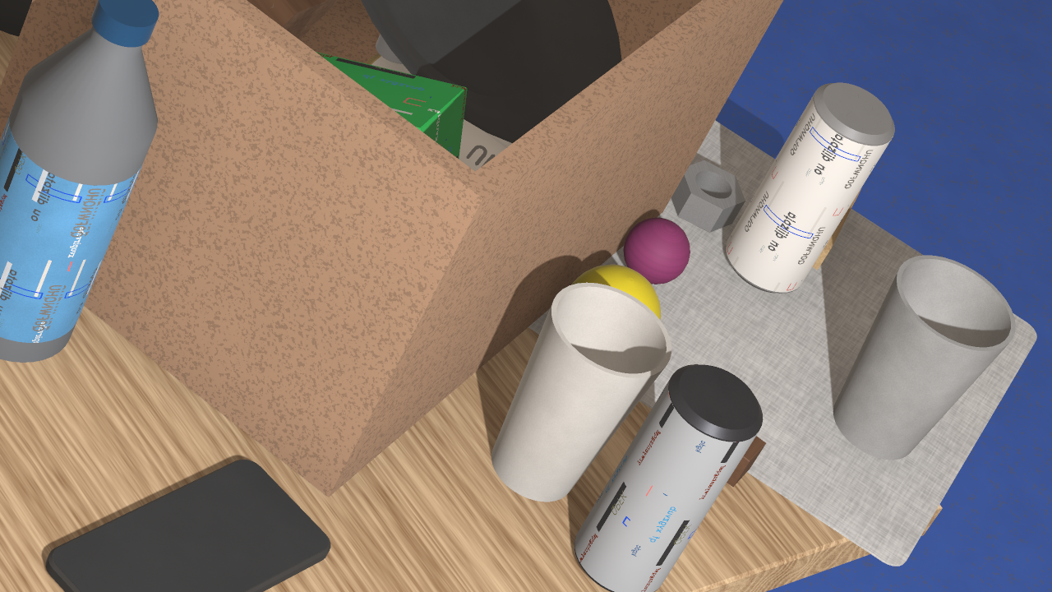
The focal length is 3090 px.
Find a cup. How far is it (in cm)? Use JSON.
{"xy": [921, 354], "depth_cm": 175.7}
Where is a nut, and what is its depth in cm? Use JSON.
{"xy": [708, 196], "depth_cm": 190.4}
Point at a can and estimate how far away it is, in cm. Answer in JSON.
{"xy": [668, 478], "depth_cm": 159.3}
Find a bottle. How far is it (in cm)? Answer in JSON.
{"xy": [71, 174], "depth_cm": 151.8}
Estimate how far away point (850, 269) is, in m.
1.943
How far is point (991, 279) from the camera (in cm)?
316.5
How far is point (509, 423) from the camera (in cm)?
166.7
